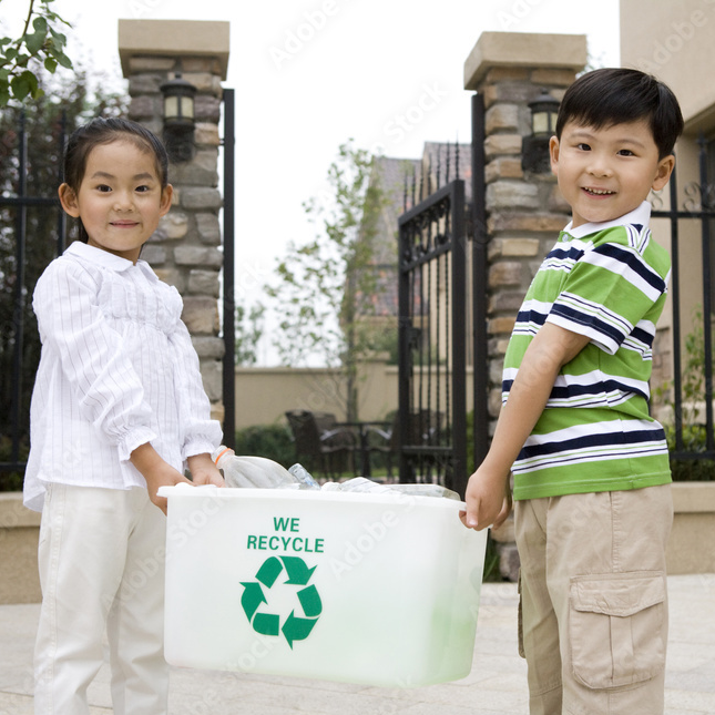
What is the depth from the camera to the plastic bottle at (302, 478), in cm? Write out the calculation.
Opposite edges: (295, 463), (318, 490)
Physical size across the line of sight ≈ 6.8 cm
Apparent size = √((318 - 295)² + (490 - 463)²) = 35 px
Focal length ≈ 940 px
Depth = focal length × physical size / apparent size = 940 × 6.8 / 35 = 182.6 cm
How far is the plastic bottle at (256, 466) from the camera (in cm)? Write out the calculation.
Opposite edges: (214, 461), (300, 486)
Physical size across the line of sight ≈ 16.9 cm
Apparent size = √((300 - 214)² + (486 - 461)²) = 90 px
Depth = focal length × physical size / apparent size = 940 × 16.9 / 90 = 176.5 cm
